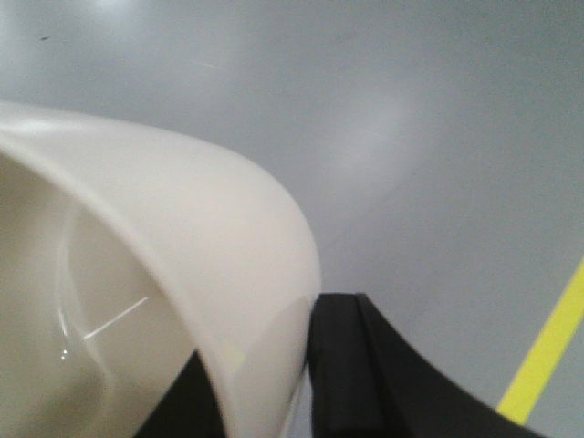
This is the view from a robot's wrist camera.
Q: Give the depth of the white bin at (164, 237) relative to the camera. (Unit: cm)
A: 10.5
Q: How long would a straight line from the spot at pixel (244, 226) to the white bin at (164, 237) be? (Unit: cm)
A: 2.0
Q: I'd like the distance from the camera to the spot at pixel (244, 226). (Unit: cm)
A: 11.5
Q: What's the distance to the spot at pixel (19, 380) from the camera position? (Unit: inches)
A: 6.0
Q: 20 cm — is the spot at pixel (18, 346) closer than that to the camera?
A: yes
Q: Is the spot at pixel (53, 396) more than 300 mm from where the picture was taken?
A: no
